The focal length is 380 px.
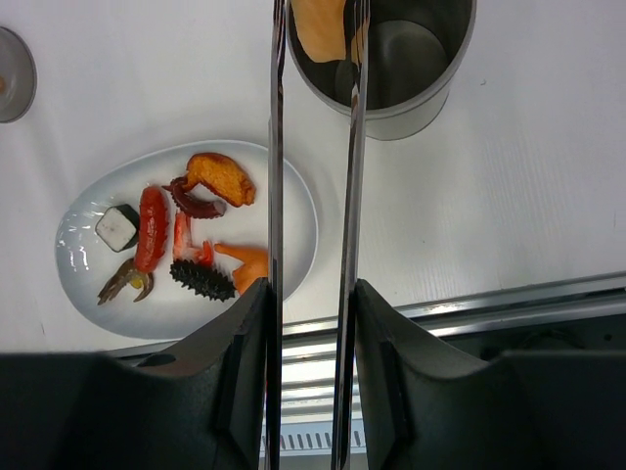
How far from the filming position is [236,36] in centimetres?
38.0

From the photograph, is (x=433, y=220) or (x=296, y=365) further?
(x=296, y=365)

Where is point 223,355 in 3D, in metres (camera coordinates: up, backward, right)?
(-0.023, -0.077, -0.019)

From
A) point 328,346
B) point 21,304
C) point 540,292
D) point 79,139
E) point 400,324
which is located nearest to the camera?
point 400,324

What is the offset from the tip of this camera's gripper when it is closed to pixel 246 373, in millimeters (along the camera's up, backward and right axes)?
(-13, 57, -15)

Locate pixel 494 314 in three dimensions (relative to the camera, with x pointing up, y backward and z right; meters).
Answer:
(-0.072, -0.364, 0.170)

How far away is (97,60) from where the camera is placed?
421 millimetres

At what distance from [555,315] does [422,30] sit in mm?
283

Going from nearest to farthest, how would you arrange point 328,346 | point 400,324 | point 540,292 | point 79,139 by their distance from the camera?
point 400,324 < point 540,292 < point 328,346 < point 79,139

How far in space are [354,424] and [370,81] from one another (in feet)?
1.137

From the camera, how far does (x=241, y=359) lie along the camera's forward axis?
85 mm

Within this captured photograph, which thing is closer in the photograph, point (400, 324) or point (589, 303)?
point (400, 324)

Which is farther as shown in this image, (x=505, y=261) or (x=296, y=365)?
(x=296, y=365)

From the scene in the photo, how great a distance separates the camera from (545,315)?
1.143ft

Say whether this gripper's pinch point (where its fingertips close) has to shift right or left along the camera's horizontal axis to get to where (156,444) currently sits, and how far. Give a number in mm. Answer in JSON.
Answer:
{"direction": "left", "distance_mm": 19}

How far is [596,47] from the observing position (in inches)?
12.18

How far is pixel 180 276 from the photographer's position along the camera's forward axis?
39.7 cm

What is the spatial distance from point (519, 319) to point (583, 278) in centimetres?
6.5

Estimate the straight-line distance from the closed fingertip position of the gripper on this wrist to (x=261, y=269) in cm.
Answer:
23.5

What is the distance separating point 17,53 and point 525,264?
0.583 metres

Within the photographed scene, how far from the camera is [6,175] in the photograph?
475mm

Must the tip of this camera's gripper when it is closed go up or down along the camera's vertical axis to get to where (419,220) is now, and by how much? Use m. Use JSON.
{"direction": "up", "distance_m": 0.037}

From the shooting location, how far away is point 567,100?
32.0 cm

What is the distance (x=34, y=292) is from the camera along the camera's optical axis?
492 millimetres

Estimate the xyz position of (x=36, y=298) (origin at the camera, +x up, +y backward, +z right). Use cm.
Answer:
(-7.7, -49.2, -36.4)

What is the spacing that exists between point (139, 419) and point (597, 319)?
399 millimetres

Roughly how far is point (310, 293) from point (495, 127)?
0.234 metres
